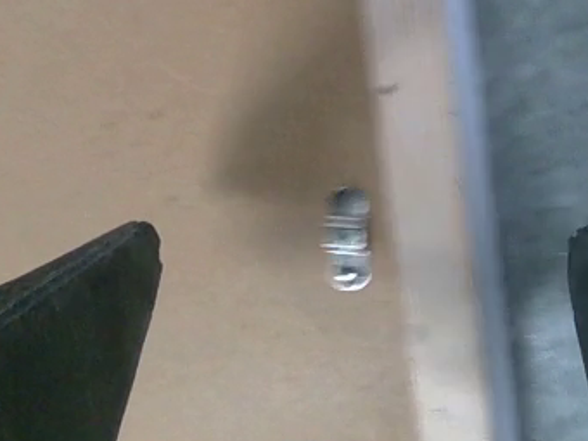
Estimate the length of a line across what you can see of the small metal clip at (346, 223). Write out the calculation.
Actual size: about 2.5 cm
Endpoints: (346, 187), (346, 291)
Apparent size = 291 - 187 = 104 px
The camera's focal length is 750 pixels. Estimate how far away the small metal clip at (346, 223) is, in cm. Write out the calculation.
Distance from the camera = focal length * actual size / apparent size = 750 * 2.5 / 104 = 18.0 cm
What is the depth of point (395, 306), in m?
0.171
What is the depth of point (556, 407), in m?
0.164
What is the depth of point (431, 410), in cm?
17.3
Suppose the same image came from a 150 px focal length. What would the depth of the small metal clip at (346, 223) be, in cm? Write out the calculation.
Distance from the camera = focal length * actual size / apparent size = 150 * 2.5 / 104 = 3.6 cm
